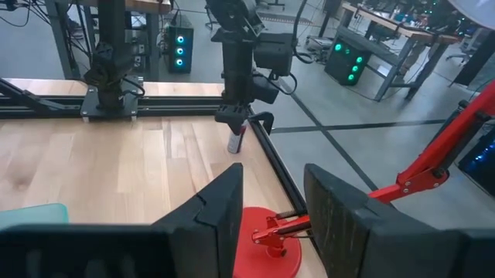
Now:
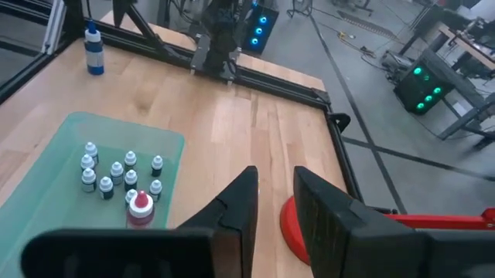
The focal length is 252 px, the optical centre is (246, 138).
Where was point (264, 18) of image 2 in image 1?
[181, 38]
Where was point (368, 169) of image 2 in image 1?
[323, 150]
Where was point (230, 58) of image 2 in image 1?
[129, 91]
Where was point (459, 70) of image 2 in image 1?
[371, 37]
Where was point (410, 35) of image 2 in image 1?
[322, 17]
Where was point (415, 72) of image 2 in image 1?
[336, 49]
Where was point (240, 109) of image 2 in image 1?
[150, 143]
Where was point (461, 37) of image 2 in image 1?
[362, 9]
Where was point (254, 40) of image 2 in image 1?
[179, 61]
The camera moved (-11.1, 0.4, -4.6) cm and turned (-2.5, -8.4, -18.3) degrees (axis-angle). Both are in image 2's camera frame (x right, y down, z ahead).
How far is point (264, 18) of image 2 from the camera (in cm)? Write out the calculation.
Same point in image 1: (181, 38)
Lens distortion: small
With the camera's turn undone = (181, 38) rotated by (2.5, 8.4, 18.3) degrees = (254, 17)
Shift in x = 254 - 264 = -10 px
Pixels from centre = 254 - 246 = 8 px
Depth = (focal length * move right - pixels from centre * move ahead) / shift = (252 * (-11.1) - 8 * (-4.6)) / (-10) = (-2797.2 - (-36.8)) / (-10) = -2760.4 / (-10) = 276.0 cm
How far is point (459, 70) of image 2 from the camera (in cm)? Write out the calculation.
Same point in image 1: (371, 37)
Lens distortion: small
With the camera's turn undone = (371, 37) rotated by (2.5, 8.4, 18.3) degrees = (455, 70)
Shift in x = 455 - 459 = -4 px, too small to triangulate
Depth by eye ~ 345.8 cm
